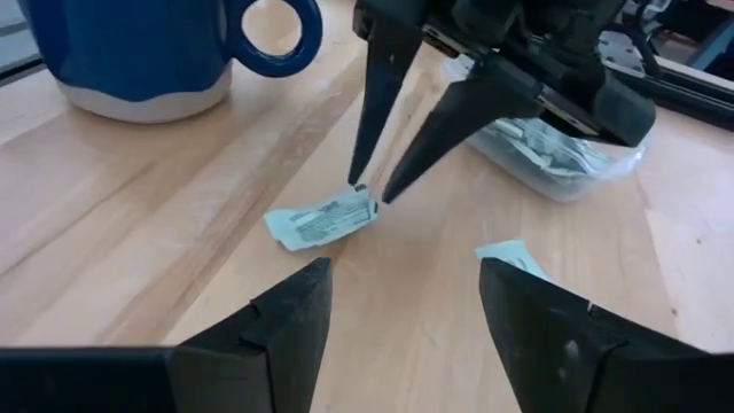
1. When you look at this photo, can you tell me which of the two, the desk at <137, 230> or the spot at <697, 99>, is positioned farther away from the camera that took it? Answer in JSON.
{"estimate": "spot at <697, 99>"}
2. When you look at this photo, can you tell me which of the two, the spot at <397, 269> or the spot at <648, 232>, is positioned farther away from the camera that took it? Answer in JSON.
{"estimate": "spot at <648, 232>"}
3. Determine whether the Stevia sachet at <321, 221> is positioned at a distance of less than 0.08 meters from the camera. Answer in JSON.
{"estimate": false}
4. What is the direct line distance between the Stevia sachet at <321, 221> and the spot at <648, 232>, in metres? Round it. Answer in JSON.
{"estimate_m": 0.23}
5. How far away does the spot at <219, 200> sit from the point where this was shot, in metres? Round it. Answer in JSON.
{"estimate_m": 0.20}
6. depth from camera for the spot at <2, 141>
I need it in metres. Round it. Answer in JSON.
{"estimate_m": 0.19}
